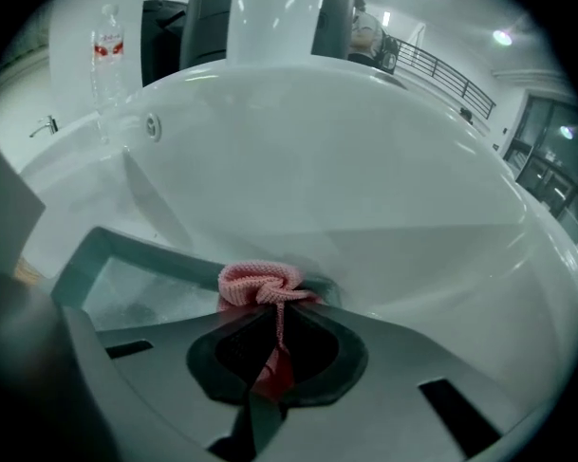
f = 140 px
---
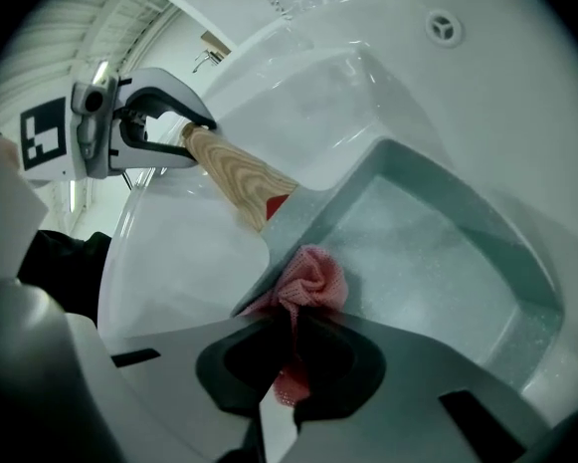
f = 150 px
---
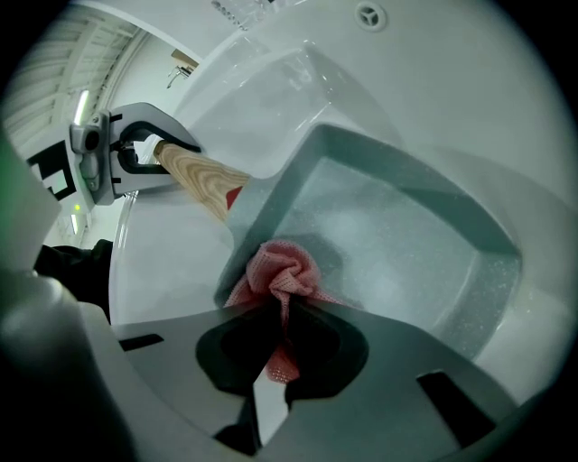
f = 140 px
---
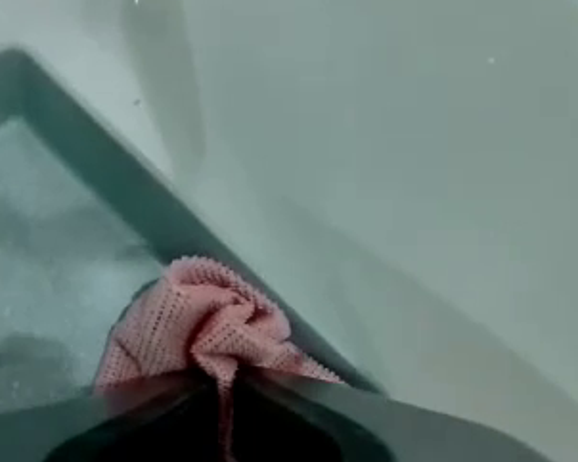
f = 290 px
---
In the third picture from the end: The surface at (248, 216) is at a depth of 10 centimeters.
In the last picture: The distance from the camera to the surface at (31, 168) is 8 centimeters.
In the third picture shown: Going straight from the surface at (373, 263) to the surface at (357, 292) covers 3 centimeters.
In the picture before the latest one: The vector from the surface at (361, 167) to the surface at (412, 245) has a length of 8 centimeters.
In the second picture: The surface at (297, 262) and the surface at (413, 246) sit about 9 centimeters from each other.
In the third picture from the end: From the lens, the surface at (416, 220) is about 9 centimeters away.
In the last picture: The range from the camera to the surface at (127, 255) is 10 centimeters.
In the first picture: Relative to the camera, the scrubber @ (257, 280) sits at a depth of 10 centimeters.
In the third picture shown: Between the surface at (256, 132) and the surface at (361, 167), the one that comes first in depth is the surface at (361, 167).
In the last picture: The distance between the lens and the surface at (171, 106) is 15 centimeters.
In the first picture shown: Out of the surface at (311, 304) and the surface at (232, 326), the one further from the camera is the surface at (311, 304).
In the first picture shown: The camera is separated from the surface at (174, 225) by 14 centimeters.
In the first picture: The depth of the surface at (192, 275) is 9 centimeters.
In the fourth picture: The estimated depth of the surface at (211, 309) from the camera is 11 centimeters.
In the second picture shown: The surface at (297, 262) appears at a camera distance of 10 centimeters.
